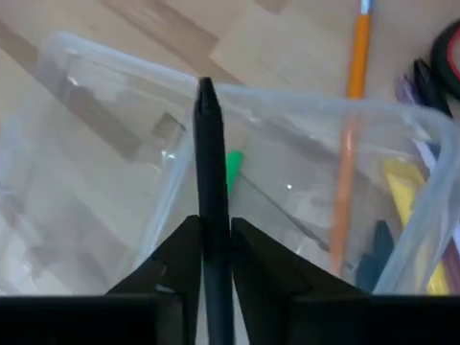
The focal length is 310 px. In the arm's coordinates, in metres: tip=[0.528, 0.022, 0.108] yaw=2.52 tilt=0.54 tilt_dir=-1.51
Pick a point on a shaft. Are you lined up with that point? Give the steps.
Shaft: pixel (210, 209)
Going straight down, the gripper lands at: (216, 230)
Offset right in the picture ≈ 0.003 m
Offset up in the picture ≈ 0.008 m
Picture right, in the arm's axes = (cos(yaw), sin(yaw)) = (cos(2.52), sin(2.52)) = (-0.813, 0.582)
Picture up, in the arm's axes = (-sin(yaw), cos(yaw)) = (-0.582, -0.813)
Move = offset right × picture right + offset up × picture up = 0.003 × (-0.813, 0.582) + 0.008 × (-0.582, -0.813) = (-0.007, -0.005) m
Target = tip + move = (0.528, 0.022) + (-0.007, -0.005) = (0.521, 0.017) m
Length of the move = √((-0.007)² + (-0.005)²) = 0.009 m
Lined up (within 0.02 m)? 0.009 < 0.02, so yes
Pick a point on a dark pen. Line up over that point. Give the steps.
Dark pen: pixel (209, 154)
Going straight down, the gripper lands at: (216, 230)
Offset right in the picture ≈ 0.003 m
Offset up in the picture ≈ 0.025 m
Picture right, in the arm's axes = (cos(yaw), sin(yaw)) = (cos(2.52), sin(2.52)) = (-0.813, 0.582)
Picture up, in the arm's axes = (-sin(yaw), cos(yaw)) = (-0.582, -0.813)
Move = offset right × picture right + offset up × picture up = 0.003 × (-0.813, 0.582) + 0.025 × (-0.582, -0.813) = (-0.017, -0.019) m
Target = tip + move = (0.528, 0.022) + (-0.017, -0.019) = (0.511, 0.003) m
Length of the move = √((-0.017)² + (-0.019)²) = 0.025 m
Already lined up (within 0.02 m)? 0.025 ≥ 0.02, so no
